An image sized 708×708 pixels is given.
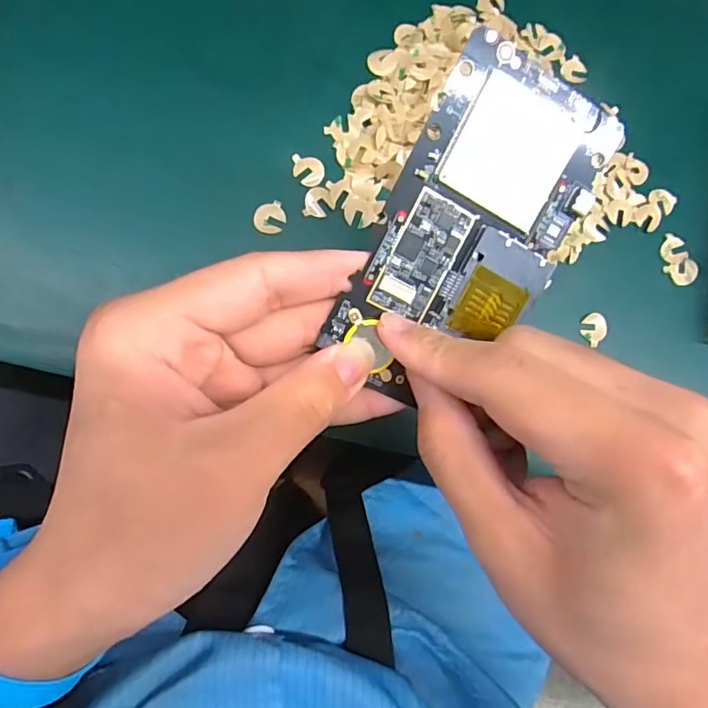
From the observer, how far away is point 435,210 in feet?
0.592

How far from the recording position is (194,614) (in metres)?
0.349

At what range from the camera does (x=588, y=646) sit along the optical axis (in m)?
0.149

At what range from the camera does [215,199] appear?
28.9cm

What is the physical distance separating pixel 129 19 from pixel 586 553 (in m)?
0.347

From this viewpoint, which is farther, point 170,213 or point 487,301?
point 170,213

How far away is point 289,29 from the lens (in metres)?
0.304

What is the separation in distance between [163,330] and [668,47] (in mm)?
390

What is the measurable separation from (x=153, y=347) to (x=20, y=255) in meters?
0.175

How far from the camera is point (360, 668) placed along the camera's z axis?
11.93 inches

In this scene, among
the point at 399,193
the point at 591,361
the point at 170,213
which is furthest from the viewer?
the point at 170,213

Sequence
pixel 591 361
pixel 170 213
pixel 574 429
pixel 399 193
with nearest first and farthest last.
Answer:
pixel 574 429, pixel 591 361, pixel 399 193, pixel 170 213

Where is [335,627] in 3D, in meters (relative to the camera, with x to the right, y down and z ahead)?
(-0.012, 0.185, 0.347)

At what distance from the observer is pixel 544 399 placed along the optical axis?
14.0 centimetres

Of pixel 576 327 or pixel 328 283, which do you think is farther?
pixel 576 327

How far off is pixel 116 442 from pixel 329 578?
268 mm

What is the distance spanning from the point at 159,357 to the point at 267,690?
0.235 m

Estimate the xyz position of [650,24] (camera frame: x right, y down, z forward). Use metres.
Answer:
(0.203, -0.225, 0.352)

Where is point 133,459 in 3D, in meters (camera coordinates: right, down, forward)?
(-0.062, 0.029, 0.144)

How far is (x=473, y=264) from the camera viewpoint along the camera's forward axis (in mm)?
184

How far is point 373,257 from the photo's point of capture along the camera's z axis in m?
0.181

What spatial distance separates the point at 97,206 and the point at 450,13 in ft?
0.790
